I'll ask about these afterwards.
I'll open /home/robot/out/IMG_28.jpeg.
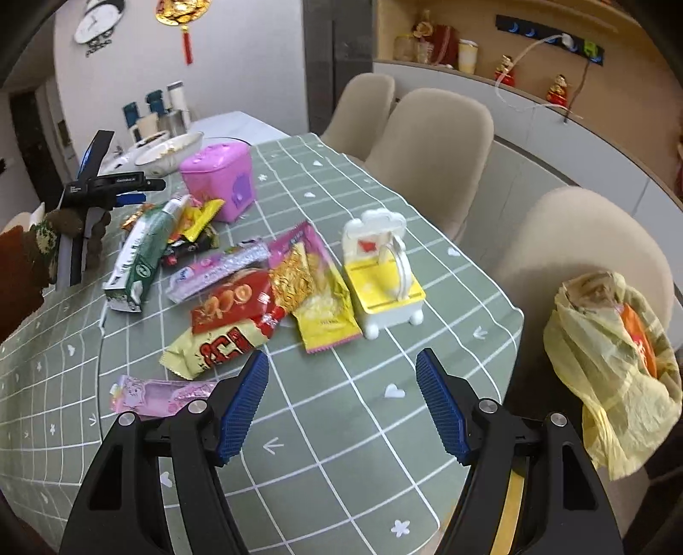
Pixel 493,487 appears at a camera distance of 0.041 m.
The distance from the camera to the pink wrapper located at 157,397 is 0.164 m.
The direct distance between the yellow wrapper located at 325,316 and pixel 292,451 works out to 0.109 m.
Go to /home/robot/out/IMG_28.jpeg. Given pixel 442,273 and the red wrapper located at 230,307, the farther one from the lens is pixel 442,273.
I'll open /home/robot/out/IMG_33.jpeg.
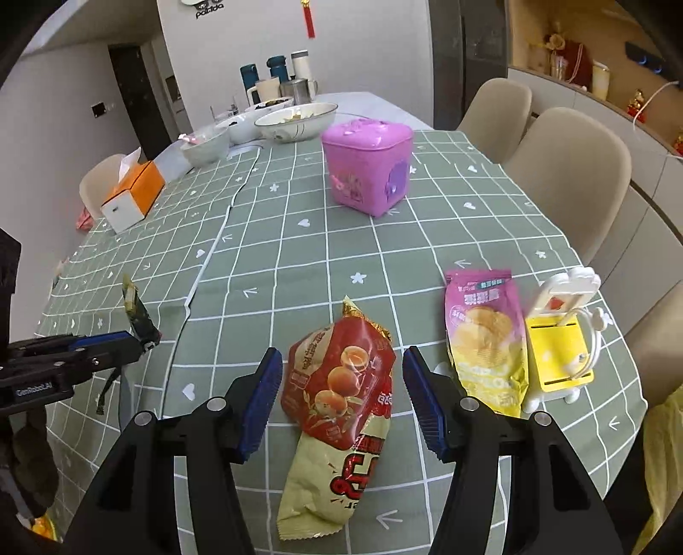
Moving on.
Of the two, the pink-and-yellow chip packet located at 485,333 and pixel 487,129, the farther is pixel 487,129.
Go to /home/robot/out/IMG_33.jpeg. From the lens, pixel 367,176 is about 0.240 m away.
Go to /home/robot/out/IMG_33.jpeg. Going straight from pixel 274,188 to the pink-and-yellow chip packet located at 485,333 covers 0.321 m.
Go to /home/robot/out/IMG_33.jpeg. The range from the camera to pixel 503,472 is 0.114 m.
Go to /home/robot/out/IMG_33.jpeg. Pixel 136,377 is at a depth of 0.185 m.
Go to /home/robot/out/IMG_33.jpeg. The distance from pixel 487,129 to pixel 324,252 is 1.103 m.
